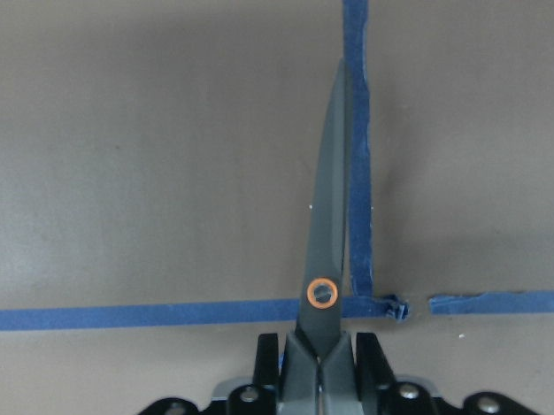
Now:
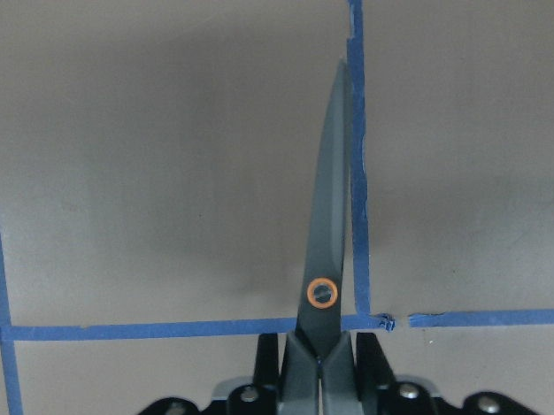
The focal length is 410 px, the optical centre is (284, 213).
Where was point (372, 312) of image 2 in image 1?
[375, 293]
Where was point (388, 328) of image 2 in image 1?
[397, 316]
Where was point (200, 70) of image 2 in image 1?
out of view
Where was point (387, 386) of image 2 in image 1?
on the gripper
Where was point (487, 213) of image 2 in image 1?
[548, 145]
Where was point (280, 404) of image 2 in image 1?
moved
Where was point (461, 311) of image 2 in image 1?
[506, 292]
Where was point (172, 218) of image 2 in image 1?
[77, 152]
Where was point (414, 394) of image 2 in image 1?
on the gripper
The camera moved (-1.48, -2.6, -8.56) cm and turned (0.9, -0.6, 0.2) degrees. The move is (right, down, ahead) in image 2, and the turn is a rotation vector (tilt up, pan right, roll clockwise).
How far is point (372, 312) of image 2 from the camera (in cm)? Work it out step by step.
Same point in image 1: (375, 293)
Lens distortion: small
Without the rotation = (375, 293) rotated by (-0.9, 0.6, -0.2) degrees = (380, 300)
Disparity in y = 300 − 312 = -12 px
Pixels from centre = 300 − 213 = 87 px
Depth = (focal length × move down − pixels from centre × move ahead) / disparity = (410 × (-2.6) − 87 × (-8.56)) / (-12) = (-1066 − (-744.72)) / (-12) = -321.28 / (-12) = 26.8 cm
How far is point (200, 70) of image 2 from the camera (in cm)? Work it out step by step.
Same point in image 1: out of view, so can't triangulate
Depth by eye ≈ 25.1 cm
